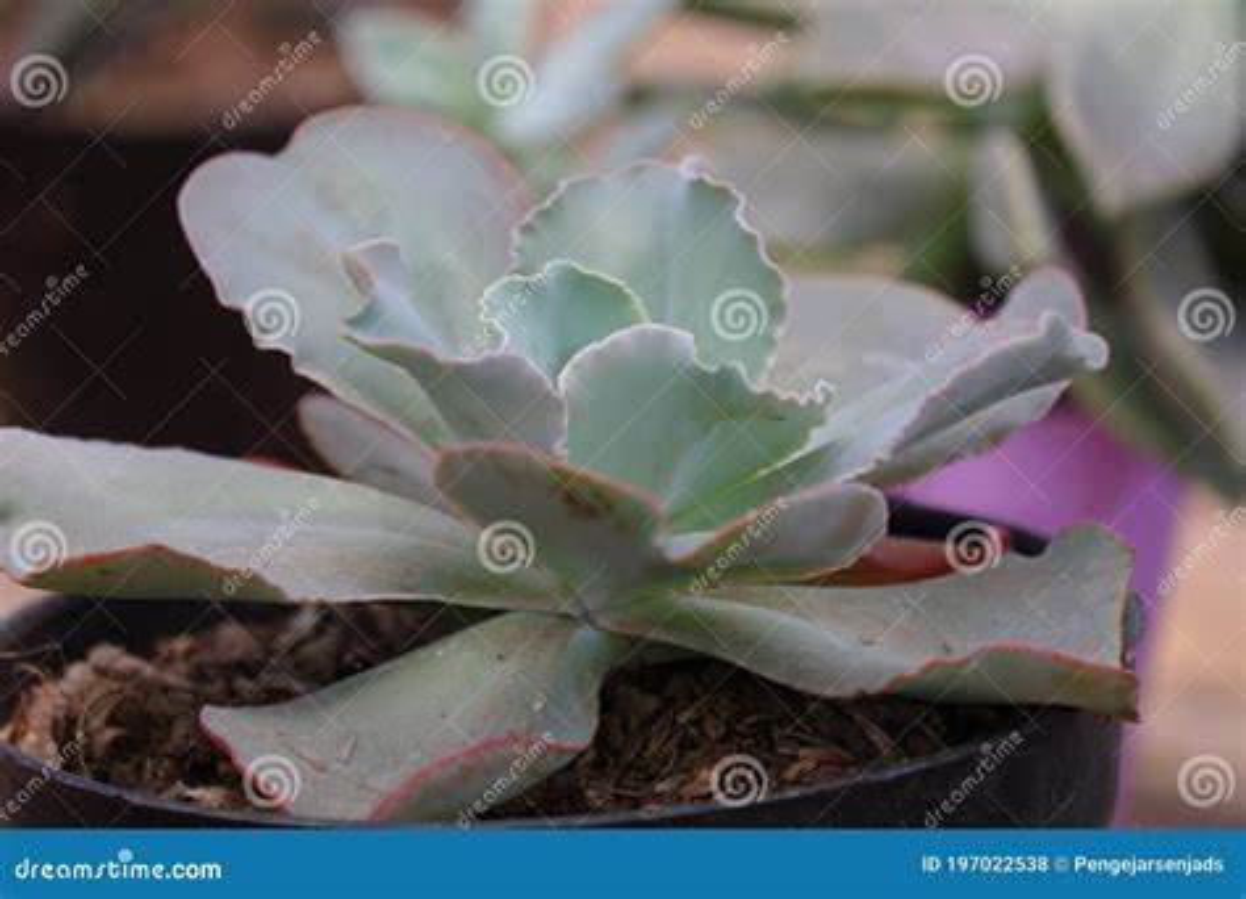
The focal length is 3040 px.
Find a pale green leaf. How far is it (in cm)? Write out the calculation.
Pixel: (926, 632)
Edge pixels: (605, 626), (1121, 626)
Size in pixels = 1121 - 605 = 516 px
Physical size ~ 8.1 cm
Distance = focal length * physical size / size in pixels = 3040 * 8.1 / 516 = 47.7 cm
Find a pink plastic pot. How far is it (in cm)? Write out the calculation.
Pixel: (1068, 490)
Edge pixels: (910, 484), (1176, 511)
Size in pixels = sqrt((1176 - 910)**2 + (511 - 484)**2) = 267 px
Physical size ~ 6.4 cm
Distance = focal length * physical size / size in pixels = 3040 * 6.4 / 267 = 72.9 cm
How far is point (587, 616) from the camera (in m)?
0.49
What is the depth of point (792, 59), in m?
0.79
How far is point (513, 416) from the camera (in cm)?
45.8
